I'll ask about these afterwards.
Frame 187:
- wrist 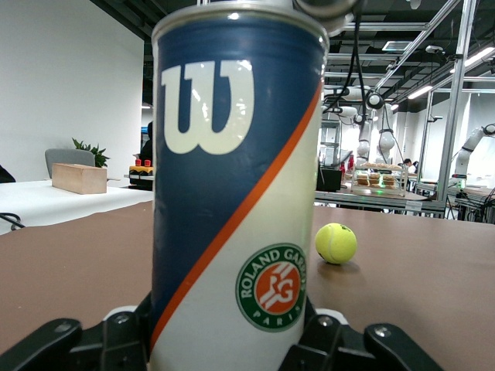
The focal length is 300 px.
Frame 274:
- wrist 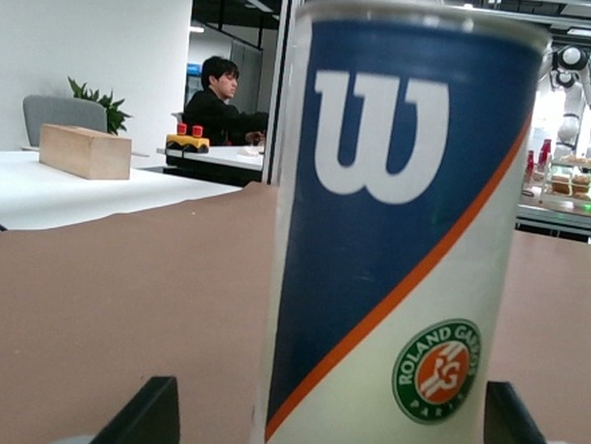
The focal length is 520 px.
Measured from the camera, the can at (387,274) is 13.0 centimeters away.
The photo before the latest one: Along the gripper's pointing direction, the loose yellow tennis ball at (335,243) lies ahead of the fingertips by 30.4 centimeters.
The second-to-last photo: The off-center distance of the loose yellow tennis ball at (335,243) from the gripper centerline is 14.4 centimeters to the right.
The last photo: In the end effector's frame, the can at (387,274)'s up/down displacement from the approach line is 5.0 centimeters up.
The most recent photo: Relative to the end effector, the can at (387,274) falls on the right.
